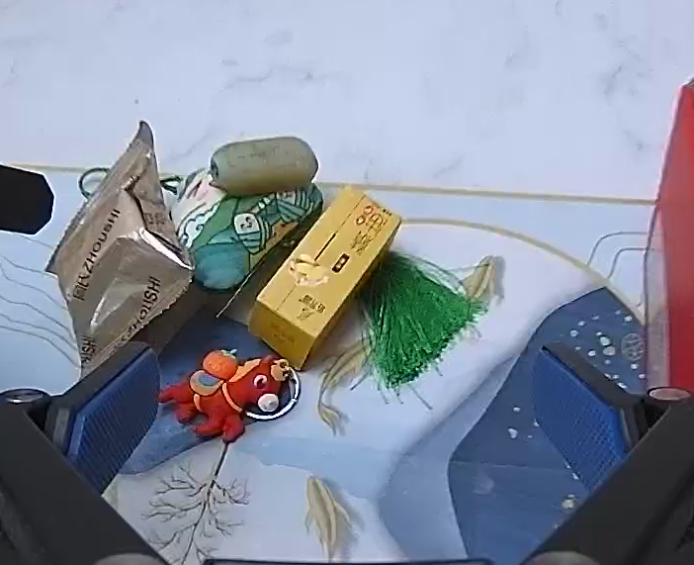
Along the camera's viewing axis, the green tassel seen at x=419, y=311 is 0.33 metres out.
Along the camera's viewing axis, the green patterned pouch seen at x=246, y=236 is 0.33 metres out.
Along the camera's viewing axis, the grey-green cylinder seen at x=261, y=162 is 0.33 metres out.
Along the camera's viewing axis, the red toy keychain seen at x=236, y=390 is 0.31 metres out.
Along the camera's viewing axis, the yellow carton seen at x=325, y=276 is 0.31 metres out.
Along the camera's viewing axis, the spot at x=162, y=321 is 0.33 metres out.
